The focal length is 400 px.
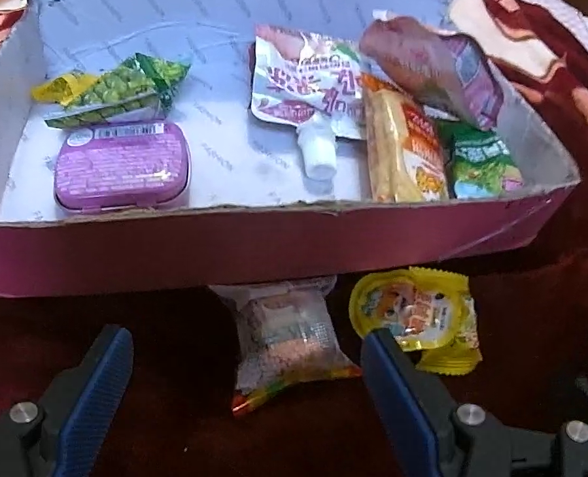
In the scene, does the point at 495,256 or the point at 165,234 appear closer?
the point at 165,234

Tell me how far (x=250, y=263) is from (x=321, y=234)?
0.085 feet

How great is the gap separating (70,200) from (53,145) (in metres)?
0.056

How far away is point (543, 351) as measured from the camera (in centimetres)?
15.5

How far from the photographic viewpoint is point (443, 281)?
0.539ft

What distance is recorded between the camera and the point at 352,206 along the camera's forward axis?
12.0 centimetres

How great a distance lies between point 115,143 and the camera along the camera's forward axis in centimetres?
15.4

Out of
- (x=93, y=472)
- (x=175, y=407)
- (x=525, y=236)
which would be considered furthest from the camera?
(x=525, y=236)

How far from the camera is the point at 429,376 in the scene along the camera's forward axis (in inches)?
3.56

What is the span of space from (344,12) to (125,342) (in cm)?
23.1

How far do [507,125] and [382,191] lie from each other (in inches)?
4.79

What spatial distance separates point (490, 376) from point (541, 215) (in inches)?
3.28

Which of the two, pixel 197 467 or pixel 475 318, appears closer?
pixel 197 467

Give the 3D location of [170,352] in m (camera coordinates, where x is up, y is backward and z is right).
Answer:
(-0.041, -0.134, -0.043)

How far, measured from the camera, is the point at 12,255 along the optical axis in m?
0.102

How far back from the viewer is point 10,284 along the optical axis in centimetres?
11.4

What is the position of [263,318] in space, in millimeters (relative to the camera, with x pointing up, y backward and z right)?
(-27, -133, -10)

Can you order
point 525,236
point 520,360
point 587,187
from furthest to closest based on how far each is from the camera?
point 587,187
point 525,236
point 520,360

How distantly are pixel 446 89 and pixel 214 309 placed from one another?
0.470 ft

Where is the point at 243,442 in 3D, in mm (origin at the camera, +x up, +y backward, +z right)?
(-68, -120, -15)

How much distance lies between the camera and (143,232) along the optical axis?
10.8 cm

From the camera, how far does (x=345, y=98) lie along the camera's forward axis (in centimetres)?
19.7

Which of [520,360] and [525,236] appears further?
[525,236]
